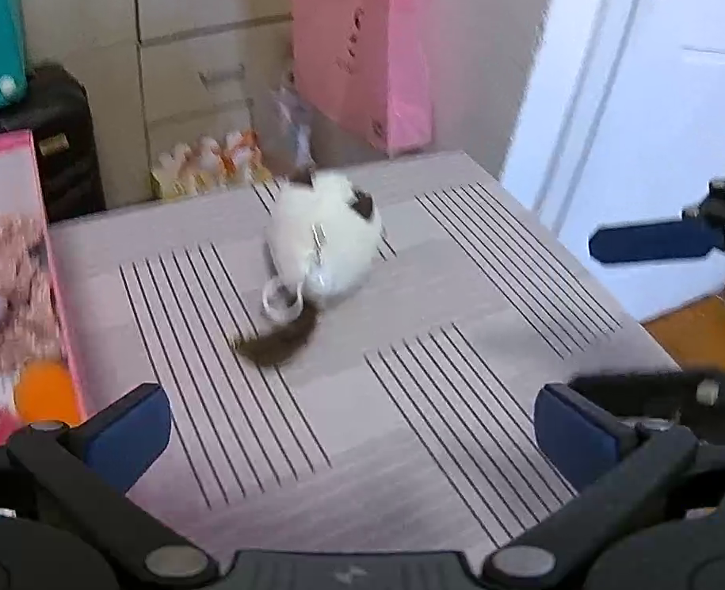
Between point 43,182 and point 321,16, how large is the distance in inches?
21.12

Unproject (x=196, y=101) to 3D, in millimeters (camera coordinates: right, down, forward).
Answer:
(-350, -407, 1172)

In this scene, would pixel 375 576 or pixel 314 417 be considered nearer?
pixel 375 576

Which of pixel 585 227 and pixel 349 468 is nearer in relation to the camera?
pixel 349 468

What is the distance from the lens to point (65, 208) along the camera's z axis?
2.946 ft

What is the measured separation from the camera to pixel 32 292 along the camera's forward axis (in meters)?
0.310

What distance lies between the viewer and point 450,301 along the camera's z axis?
0.428 meters

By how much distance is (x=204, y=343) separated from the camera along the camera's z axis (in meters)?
0.368

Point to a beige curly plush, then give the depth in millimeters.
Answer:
(17, 277), 309 millimeters

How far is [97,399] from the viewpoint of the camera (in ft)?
1.064

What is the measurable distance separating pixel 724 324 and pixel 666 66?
3.140 ft

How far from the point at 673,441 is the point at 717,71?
979 mm

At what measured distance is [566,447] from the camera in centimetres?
12.4

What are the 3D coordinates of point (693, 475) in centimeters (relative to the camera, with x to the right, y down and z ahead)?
(5.6, 3.1, 8.6)

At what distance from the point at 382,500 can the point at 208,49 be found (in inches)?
41.27

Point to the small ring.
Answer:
(284, 298)

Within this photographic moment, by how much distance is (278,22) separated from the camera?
1.148 metres

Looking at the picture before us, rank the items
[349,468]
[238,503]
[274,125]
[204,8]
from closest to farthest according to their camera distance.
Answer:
[238,503] < [349,468] < [204,8] < [274,125]

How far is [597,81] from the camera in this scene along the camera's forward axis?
724mm
